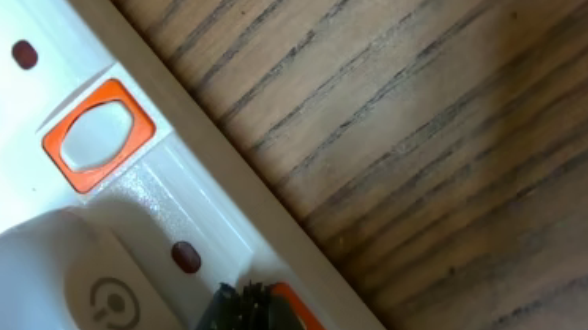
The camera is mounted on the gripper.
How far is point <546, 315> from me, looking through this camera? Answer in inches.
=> Point <546, 315> sits about 4.4 in away.
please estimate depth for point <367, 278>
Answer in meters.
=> I'd say 0.120 m.
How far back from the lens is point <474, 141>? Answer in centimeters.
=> Roughly 10.7 cm.
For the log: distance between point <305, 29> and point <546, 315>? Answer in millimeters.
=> Roughly 78 mm in a straight line.
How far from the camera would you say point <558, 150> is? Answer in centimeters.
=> It's roughly 10.4 cm from the lens.
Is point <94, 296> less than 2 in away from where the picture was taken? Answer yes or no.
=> No
